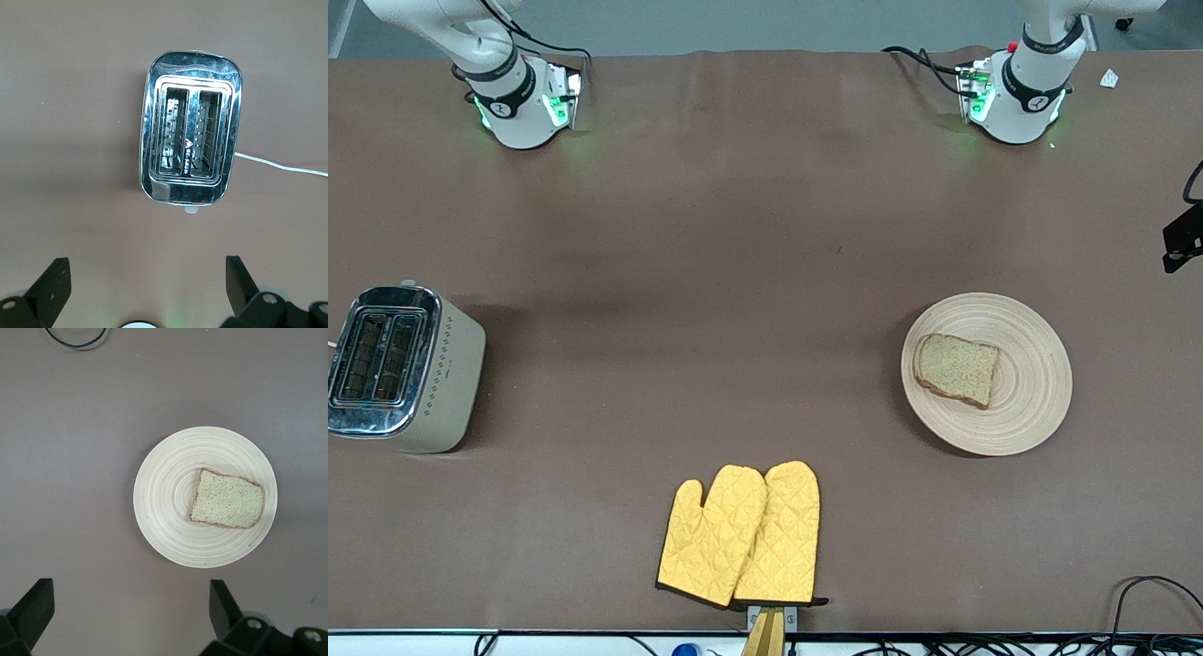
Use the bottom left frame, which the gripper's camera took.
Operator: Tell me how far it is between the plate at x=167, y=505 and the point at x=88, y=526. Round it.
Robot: 19 cm
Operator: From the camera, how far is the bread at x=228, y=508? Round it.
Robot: 57 cm
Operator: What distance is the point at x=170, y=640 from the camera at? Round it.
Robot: 63 cm
